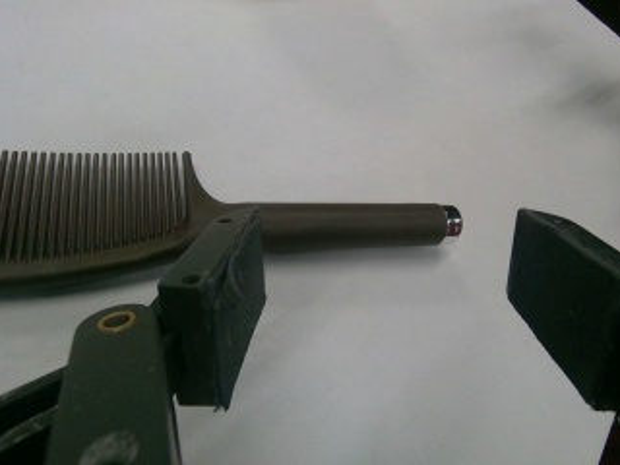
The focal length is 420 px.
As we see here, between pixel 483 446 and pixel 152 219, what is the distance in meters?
0.149

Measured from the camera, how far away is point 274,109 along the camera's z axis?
20.9cm

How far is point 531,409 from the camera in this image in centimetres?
17.0

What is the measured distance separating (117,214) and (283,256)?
61 millimetres

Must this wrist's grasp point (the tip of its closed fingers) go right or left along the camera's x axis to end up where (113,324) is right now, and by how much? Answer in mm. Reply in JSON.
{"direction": "left", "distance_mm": 53}

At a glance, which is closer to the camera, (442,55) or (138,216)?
(138,216)

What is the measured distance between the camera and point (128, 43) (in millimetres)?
199

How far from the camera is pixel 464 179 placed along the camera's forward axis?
0.234 metres

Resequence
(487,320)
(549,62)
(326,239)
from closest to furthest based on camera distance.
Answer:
(326,239) → (487,320) → (549,62)

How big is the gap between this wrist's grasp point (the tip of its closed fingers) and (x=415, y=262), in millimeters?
86

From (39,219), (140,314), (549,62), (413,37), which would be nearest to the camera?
(140,314)

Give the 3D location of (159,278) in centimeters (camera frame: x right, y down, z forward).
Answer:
(-4.9, 1.5, 14.4)

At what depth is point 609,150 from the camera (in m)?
0.316

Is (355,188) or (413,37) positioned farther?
(413,37)

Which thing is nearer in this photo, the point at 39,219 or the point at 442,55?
the point at 39,219

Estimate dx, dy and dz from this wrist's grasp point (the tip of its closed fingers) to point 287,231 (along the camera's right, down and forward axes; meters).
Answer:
(-0.027, -0.002, 0.051)

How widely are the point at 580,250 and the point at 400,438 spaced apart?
99mm

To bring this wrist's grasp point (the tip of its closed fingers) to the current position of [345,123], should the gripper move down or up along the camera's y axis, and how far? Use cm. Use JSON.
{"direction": "up", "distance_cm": 6.0}

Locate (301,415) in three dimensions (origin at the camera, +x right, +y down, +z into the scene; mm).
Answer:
(-3, 61, 140)

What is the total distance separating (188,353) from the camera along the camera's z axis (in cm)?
7.5

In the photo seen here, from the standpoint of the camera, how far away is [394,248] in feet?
0.625

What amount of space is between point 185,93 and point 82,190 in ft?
0.222

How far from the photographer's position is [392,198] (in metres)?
0.206

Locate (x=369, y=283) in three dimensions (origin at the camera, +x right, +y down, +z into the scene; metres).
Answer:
(0.025, 0.022, 0.176)

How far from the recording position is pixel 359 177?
8.10 inches

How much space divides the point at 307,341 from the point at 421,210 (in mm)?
75

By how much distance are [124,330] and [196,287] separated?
1.3 centimetres
